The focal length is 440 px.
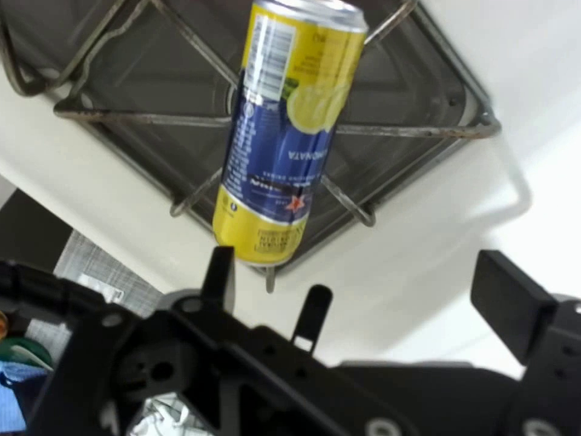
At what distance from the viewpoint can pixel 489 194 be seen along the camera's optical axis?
1.132 ft

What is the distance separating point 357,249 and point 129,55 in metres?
0.231

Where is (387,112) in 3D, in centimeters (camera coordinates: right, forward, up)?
(7.1, 33.1, 7.7)

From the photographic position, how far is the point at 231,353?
0.091 m

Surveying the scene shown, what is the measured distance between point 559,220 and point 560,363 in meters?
0.310

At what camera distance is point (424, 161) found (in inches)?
13.38

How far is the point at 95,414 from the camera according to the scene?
7.5 cm

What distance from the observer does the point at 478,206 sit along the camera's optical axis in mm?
351

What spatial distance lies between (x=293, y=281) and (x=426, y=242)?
119 millimetres

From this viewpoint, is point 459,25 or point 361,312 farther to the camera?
point 361,312

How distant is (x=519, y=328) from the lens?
0.441ft

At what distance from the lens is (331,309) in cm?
41.9

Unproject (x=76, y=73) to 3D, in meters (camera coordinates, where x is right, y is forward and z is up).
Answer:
(-0.147, 0.300, 0.099)

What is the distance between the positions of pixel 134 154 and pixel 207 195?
6.4 cm

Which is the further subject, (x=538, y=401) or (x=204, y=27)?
(x=204, y=27)

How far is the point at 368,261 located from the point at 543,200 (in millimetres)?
140

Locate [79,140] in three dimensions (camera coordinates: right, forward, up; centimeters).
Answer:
(-15.4, 31.7, 5.7)

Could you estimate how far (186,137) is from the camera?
0.327 meters

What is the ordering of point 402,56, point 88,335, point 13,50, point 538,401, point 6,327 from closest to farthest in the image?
point 538,401 → point 88,335 → point 13,50 → point 402,56 → point 6,327

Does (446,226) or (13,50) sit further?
(446,226)

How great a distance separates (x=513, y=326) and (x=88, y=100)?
301 mm

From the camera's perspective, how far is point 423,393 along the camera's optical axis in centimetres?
8.7

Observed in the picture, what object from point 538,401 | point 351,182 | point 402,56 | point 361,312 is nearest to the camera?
point 538,401
